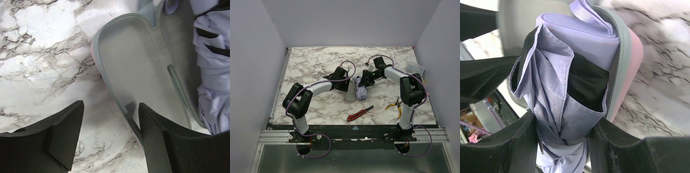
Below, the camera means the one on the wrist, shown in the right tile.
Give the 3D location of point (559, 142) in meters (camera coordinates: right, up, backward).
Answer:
(-0.011, -0.038, -0.111)

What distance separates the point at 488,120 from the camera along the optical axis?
75.6cm

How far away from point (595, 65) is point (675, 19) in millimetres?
64

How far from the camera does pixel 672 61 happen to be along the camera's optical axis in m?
0.121

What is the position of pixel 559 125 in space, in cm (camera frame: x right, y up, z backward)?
(-1.0, -2.4, -10.1)

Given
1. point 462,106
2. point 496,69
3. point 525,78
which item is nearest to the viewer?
point 525,78

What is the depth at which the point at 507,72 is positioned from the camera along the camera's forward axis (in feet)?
0.645

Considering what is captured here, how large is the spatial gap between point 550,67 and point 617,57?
43 millimetres

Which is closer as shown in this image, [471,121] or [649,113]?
[649,113]

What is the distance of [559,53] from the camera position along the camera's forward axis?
0.099m

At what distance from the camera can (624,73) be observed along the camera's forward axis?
103 mm

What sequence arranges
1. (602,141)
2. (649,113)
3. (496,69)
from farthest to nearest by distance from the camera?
1. (496,69)
2. (649,113)
3. (602,141)

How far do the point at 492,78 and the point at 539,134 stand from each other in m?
0.117

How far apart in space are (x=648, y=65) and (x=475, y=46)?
498 mm

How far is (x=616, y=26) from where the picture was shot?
0.106 meters

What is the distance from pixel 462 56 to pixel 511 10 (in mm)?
627

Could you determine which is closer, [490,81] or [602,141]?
[602,141]

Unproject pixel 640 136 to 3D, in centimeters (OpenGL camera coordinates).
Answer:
(6.8, -5.2, -16.8)

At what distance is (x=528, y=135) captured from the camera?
8.8 cm

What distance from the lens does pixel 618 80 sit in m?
0.103

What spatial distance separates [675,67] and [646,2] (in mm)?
52

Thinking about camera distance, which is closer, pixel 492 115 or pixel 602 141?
pixel 602 141

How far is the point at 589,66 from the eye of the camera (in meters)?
0.100
